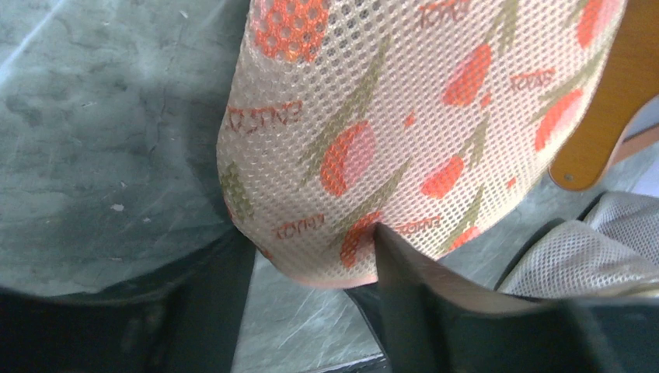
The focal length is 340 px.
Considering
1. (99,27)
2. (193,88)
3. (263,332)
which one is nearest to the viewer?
(99,27)

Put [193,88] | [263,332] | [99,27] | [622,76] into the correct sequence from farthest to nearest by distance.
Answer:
[622,76]
[263,332]
[193,88]
[99,27]

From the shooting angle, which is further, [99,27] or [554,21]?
[554,21]

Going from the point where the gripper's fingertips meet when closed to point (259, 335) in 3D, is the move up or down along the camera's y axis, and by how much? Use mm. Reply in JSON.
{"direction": "down", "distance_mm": 67}

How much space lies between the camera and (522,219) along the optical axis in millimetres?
342

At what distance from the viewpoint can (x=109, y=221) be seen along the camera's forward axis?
117mm

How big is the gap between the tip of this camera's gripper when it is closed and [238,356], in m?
0.10

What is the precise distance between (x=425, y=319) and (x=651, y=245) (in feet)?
1.66

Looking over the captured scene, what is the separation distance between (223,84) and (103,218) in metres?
0.06

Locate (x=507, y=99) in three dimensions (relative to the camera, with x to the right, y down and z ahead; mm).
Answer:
(67, -34, 125)

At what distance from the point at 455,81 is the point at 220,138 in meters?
0.08

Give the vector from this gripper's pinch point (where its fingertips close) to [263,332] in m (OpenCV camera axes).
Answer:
(-0.032, 0.066, 0.045)

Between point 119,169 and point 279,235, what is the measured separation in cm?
5.8

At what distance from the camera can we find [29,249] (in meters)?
0.11

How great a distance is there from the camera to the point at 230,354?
0.11 m

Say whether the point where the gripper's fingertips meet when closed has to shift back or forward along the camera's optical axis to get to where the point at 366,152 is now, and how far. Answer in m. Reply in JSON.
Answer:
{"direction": "back", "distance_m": 0.033}

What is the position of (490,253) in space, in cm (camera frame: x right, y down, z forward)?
(16.3, 6.5, 33.5)

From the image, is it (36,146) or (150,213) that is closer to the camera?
(36,146)

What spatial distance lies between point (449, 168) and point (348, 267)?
0.06m

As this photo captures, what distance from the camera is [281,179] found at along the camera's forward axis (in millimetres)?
113

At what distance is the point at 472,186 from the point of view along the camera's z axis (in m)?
0.14

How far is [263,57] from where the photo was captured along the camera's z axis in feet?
0.31

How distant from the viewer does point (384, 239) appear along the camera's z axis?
0.389 feet

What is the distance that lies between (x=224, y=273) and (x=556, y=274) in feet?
1.23

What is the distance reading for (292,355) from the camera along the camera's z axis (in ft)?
0.73

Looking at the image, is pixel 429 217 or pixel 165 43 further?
pixel 429 217

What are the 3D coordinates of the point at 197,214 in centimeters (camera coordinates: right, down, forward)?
(-5.2, 1.0, 13.4)
